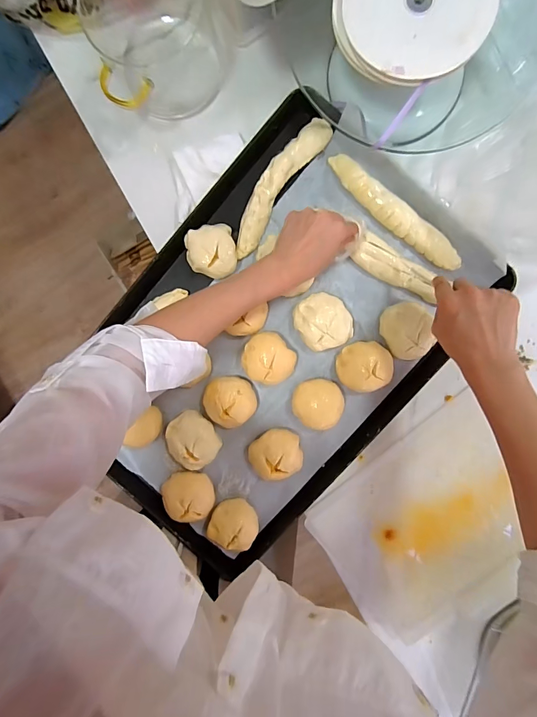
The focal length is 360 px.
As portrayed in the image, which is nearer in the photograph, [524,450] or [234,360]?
[524,450]

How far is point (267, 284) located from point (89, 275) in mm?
1288

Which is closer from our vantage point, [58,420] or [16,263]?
[58,420]

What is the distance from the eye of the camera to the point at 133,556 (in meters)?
0.220

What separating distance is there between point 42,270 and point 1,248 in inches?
6.45

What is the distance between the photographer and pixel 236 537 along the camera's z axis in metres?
0.515

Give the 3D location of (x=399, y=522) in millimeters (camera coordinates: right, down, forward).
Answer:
(198, 248, 543)

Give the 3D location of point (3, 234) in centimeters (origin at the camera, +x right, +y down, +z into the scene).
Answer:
(-102.0, -47.6, 137.8)

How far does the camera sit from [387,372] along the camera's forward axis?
0.498 metres

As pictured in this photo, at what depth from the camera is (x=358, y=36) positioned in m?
0.379

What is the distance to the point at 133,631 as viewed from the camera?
19.3 centimetres

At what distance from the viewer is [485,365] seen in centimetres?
35.2

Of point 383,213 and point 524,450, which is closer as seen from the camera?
point 524,450

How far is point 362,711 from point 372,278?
44.7 centimetres

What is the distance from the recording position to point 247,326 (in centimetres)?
49.6

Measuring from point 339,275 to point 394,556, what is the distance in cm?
43.1

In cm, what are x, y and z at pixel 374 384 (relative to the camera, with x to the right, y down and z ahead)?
(14.4, 3.5, 48.4)

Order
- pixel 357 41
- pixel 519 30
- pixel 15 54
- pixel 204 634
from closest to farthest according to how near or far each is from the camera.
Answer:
pixel 204 634, pixel 357 41, pixel 519 30, pixel 15 54

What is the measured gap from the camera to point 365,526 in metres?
0.545

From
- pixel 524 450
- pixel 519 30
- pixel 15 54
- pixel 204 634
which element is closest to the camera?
pixel 204 634

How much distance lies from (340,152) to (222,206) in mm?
184

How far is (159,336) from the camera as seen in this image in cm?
34.9

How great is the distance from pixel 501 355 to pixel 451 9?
36.2 centimetres
